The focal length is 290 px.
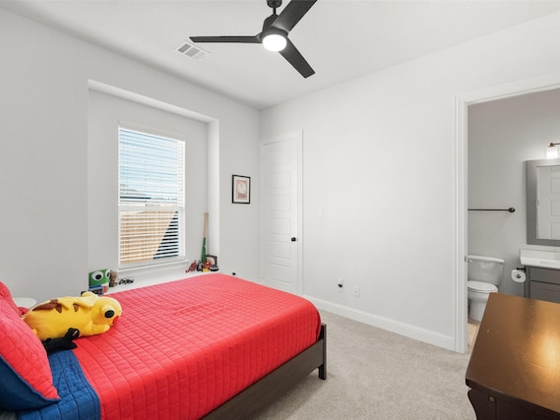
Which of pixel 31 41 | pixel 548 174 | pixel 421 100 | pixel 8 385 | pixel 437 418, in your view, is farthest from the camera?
pixel 548 174

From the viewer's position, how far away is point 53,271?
2.38m

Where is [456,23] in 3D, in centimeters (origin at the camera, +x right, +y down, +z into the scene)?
(141, -150, 236)

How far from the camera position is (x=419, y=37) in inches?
101

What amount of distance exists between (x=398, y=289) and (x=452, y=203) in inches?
40.7

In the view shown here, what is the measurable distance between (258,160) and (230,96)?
0.99 meters

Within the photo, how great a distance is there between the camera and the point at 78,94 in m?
2.53

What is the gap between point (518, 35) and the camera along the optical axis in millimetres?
2403

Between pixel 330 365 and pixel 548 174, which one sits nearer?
pixel 330 365

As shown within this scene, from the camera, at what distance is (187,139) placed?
3.79 meters

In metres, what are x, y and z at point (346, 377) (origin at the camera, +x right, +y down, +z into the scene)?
(0.51, 1.30, 2.25)

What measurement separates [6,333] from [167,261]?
104 inches

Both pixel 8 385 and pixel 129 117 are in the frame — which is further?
pixel 129 117

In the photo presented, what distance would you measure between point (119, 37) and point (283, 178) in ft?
8.04

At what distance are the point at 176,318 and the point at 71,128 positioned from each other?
1.97 m

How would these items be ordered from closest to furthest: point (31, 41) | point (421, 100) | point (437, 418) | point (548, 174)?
point (437, 418), point (31, 41), point (421, 100), point (548, 174)

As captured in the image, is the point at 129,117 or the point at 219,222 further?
the point at 219,222

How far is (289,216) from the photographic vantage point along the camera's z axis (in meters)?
4.05

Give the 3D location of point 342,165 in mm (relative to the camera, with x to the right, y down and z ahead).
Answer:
(752, -537, 3500)

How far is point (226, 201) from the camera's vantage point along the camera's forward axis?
12.9 feet

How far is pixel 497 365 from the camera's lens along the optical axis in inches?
37.9

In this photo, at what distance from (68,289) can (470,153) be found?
4.88 metres

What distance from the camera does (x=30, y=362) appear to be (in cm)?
106
